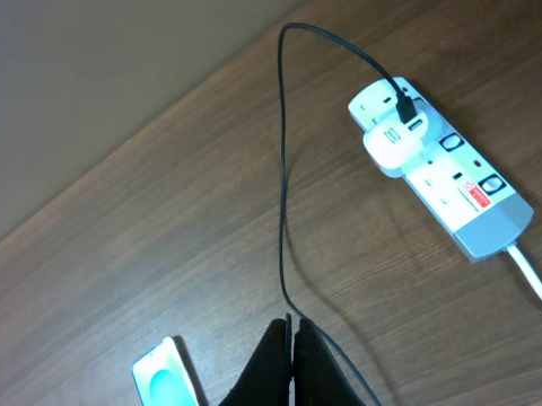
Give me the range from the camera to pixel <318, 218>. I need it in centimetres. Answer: 39.5
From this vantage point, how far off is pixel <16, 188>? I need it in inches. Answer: 22.0
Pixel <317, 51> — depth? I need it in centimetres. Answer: 45.7
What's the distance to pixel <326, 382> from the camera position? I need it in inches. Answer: 2.4
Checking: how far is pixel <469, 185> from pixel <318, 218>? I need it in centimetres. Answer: 15.1
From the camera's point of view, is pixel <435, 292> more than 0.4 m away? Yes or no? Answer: no
